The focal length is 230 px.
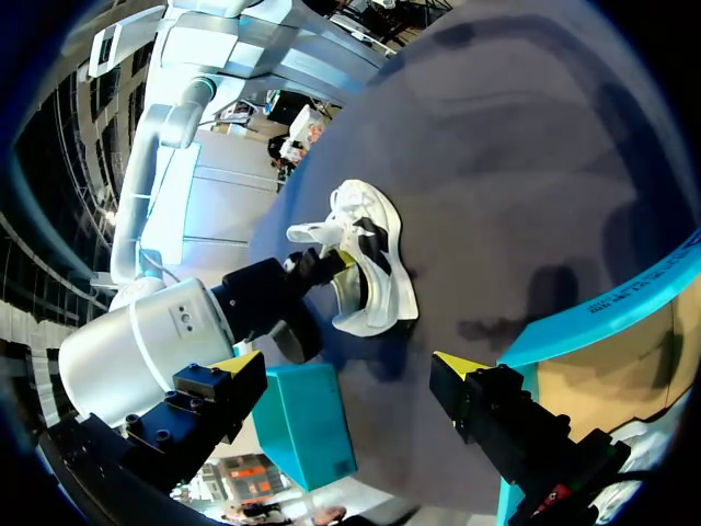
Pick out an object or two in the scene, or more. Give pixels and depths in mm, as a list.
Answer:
- shoe [367,264]: 318 mm

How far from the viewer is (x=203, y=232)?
6.772 feet

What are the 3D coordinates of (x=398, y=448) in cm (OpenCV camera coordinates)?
(9.4, 33.9, 33.2)

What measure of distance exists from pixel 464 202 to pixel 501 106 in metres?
0.172

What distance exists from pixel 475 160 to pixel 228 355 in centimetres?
38.0

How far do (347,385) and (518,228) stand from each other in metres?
0.438

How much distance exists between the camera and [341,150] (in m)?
0.536

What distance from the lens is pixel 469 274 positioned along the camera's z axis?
280 mm

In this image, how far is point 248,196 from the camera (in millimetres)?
2481

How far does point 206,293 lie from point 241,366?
0.397 feet

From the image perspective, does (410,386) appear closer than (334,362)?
Yes

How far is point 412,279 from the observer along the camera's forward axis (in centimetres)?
35.6

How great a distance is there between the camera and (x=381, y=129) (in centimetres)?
42.4

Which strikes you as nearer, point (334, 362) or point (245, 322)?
point (245, 322)

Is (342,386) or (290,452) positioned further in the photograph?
(290,452)

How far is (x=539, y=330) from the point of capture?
0.516 feet

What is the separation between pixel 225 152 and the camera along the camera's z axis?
7.978 ft

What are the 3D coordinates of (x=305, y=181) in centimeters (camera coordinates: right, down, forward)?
(-13.5, -27.2, 68.1)
